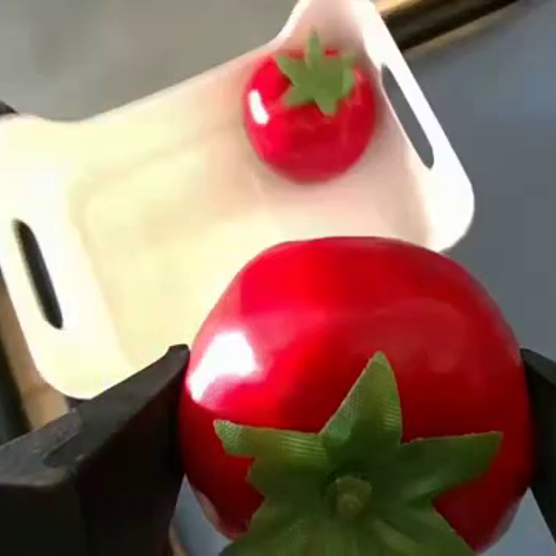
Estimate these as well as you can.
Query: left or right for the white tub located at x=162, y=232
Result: Left.
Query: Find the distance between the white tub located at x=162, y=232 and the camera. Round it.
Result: 29 cm.
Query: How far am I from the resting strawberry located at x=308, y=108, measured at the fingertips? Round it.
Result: 17 cm.
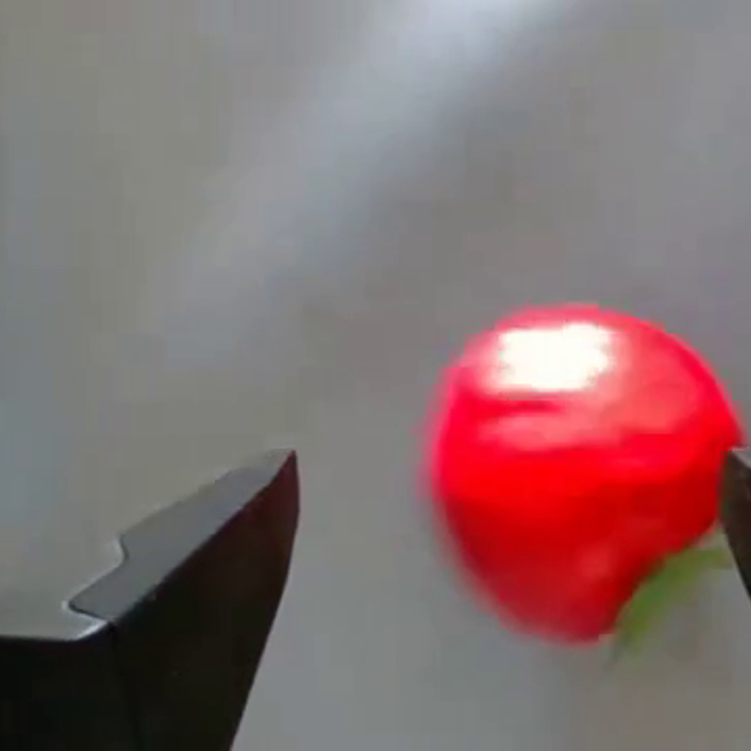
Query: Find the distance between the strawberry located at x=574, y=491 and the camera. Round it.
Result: 13 cm.
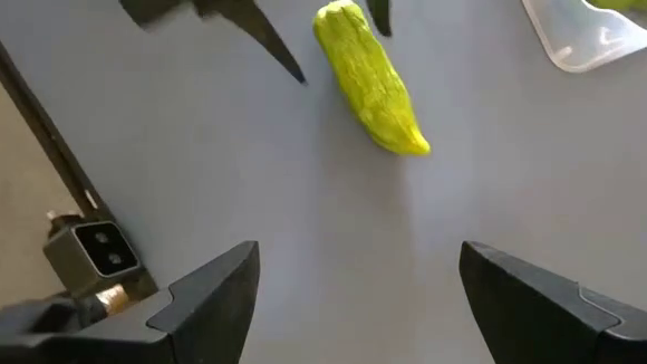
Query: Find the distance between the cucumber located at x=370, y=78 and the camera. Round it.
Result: 25 cm.
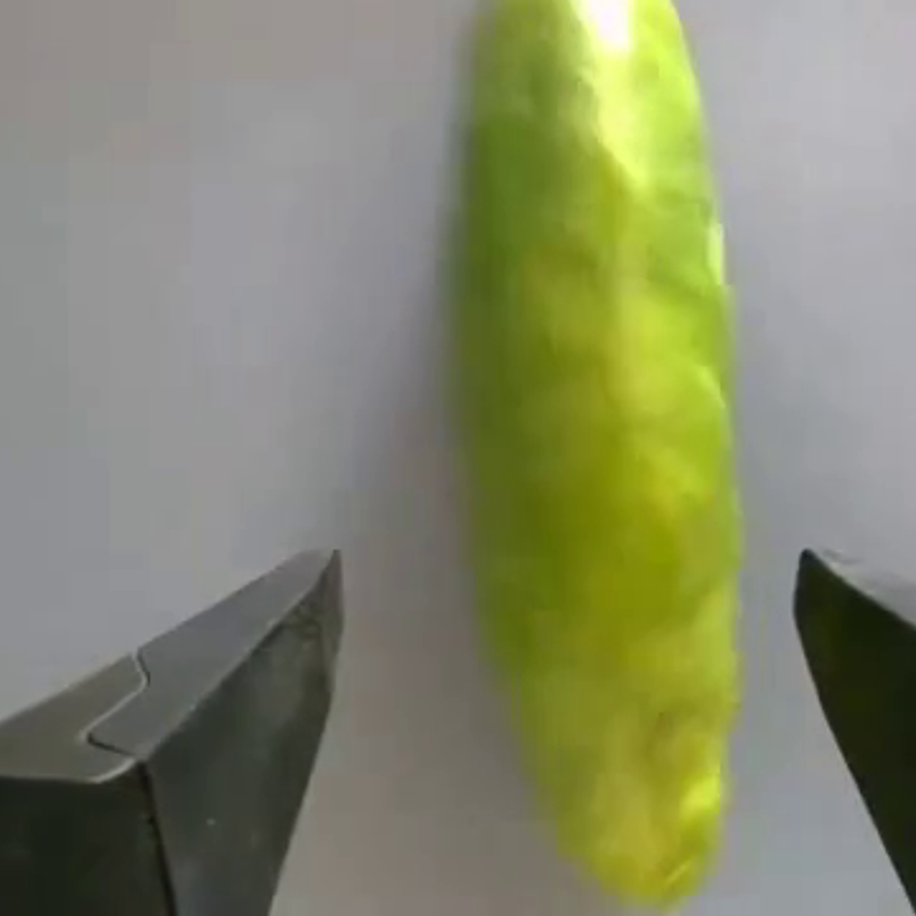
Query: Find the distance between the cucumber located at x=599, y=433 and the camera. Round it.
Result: 12 cm.
